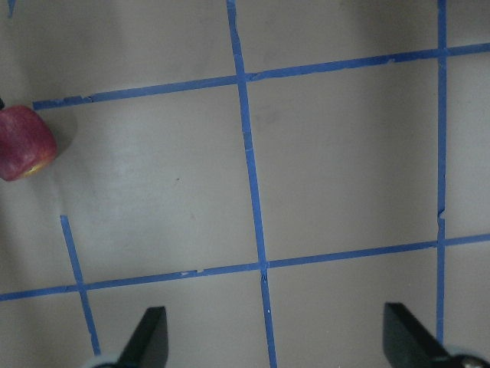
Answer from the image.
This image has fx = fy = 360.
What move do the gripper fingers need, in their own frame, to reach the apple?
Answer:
left 24.2 centimetres; up 7.6 centimetres; forward 22.1 centimetres
